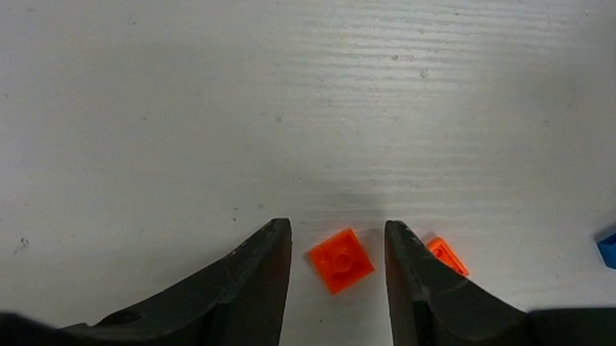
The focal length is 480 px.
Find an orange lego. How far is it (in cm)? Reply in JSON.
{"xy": [342, 263], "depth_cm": 15.5}
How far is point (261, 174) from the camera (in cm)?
15.3
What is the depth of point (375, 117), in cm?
15.9
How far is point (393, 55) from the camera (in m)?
0.160
